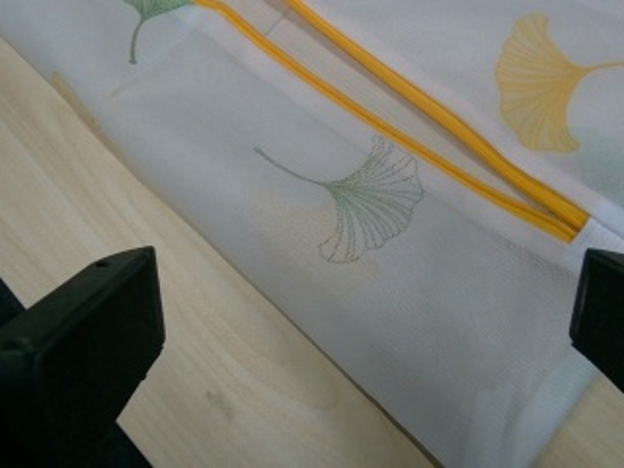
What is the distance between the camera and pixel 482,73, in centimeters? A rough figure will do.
16
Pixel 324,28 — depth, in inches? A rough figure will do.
7
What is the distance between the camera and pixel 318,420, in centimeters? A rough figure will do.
15
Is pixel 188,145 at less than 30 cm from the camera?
yes
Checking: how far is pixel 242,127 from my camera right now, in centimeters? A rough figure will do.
18
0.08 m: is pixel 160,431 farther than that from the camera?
yes
